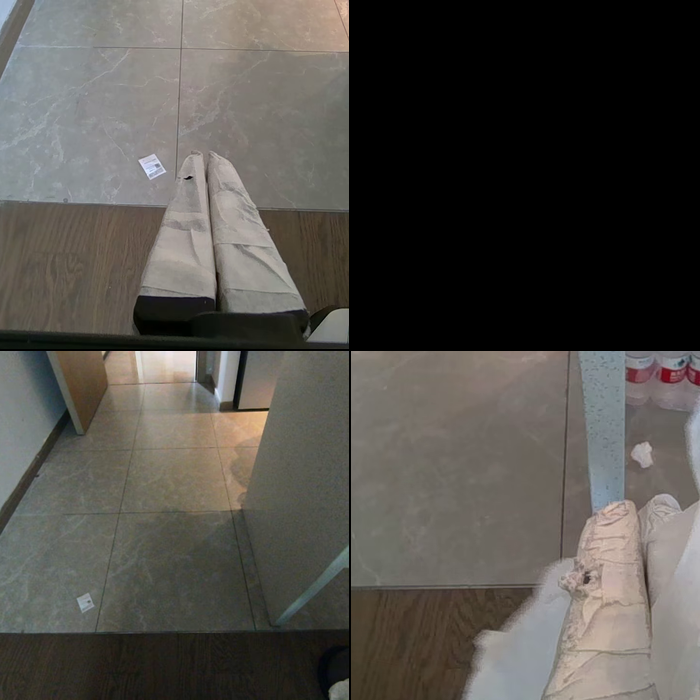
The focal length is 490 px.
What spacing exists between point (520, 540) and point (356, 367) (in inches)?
23.28

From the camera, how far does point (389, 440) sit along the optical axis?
1.02 m

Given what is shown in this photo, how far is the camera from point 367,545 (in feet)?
2.94

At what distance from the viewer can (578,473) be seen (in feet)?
2.98

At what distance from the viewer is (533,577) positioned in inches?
31.97

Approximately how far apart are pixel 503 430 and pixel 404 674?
19.26 inches

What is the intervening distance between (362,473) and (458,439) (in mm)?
190

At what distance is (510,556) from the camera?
0.84 meters

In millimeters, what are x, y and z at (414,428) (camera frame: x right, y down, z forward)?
(-216, -191, 1027)

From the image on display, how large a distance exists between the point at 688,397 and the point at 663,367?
83 millimetres

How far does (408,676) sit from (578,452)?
0.49 metres

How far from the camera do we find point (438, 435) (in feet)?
3.31

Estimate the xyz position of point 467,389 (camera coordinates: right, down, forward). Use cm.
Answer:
(-11.8, -28.4, 106.6)

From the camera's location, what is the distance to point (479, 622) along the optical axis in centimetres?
79.0

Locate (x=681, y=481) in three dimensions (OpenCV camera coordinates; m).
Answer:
(0.284, -0.079, 0.875)

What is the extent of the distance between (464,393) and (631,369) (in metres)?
0.35

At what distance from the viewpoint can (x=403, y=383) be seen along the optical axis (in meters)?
1.10

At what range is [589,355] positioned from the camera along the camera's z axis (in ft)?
1.37
